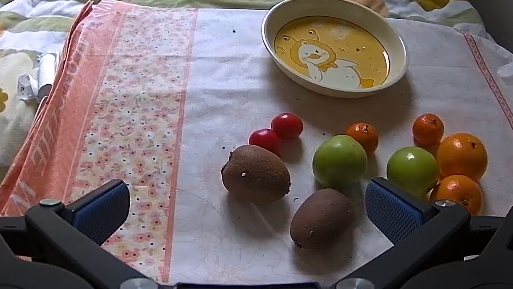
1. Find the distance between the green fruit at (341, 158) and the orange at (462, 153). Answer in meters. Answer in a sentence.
Measured point to point, the green fruit at (341, 158) and the orange at (462, 153) are 0.137 m apart.
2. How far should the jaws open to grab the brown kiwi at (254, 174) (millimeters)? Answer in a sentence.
To fit around the brown kiwi at (254, 174), the fingers should spread 60 mm.
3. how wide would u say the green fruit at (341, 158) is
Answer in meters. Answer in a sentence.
The width across the green fruit at (341, 158) works out to 0.052 m.
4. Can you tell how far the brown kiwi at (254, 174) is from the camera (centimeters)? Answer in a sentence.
In this image, the depth of the brown kiwi at (254, 174) is roughly 31.5 cm.
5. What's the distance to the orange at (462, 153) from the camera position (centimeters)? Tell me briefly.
The orange at (462, 153) sits 33.3 cm from the camera.
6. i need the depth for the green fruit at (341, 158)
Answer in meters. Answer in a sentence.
The estimated depth of the green fruit at (341, 158) from the camera is 0.329 m.
